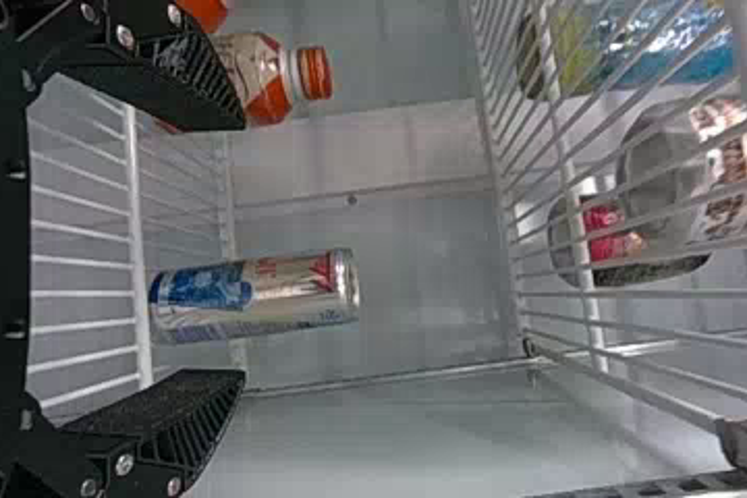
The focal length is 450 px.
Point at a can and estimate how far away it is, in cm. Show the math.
Pixel: (264, 295)
Opposite edges: (150, 310), (358, 284)
Apparent size = sqrt((358 - 150)^2 + (310 - 284)^2) = 210 px
Physical size ≈ 13.5 cm
Depth = focal length * physical size / apparent size = 450 * 13.5 / 210 = 28.9 cm
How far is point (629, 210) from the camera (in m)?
0.218
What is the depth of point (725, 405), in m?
0.231
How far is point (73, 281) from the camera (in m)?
0.433
